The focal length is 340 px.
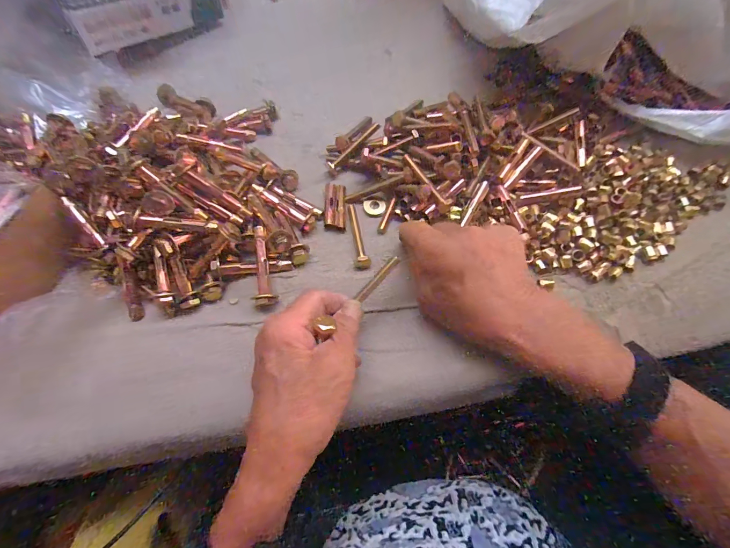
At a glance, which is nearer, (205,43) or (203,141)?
(203,141)

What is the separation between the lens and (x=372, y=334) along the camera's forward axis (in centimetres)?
25.5

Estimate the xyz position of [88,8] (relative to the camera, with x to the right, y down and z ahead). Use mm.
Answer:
(-279, -267, 344)

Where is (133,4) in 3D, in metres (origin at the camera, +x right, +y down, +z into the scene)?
(-0.248, -0.289, 0.367)

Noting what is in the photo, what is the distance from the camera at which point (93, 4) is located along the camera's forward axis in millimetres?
344

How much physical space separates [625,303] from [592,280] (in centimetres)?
2.8

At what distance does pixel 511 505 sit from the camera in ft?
0.937

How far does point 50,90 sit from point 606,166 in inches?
20.84

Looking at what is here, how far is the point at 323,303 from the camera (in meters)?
0.230

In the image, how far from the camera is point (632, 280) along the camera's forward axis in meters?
0.274

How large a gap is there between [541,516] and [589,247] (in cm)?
22.4

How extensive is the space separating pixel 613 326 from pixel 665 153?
179mm

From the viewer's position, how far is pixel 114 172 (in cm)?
27.3

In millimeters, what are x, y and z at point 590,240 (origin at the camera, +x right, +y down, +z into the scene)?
(183, -27, 277)

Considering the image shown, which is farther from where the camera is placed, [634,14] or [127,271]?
[634,14]

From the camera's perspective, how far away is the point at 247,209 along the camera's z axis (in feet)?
0.968

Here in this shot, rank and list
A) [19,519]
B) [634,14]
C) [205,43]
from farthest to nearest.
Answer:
[205,43] → [634,14] → [19,519]

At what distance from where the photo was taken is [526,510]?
0.283m

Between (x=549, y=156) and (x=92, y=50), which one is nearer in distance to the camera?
(x=549, y=156)

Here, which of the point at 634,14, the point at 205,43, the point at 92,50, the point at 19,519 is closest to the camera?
the point at 19,519

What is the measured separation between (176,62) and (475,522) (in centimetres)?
56.0

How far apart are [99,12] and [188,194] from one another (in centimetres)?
25.6

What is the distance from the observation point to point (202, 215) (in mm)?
275
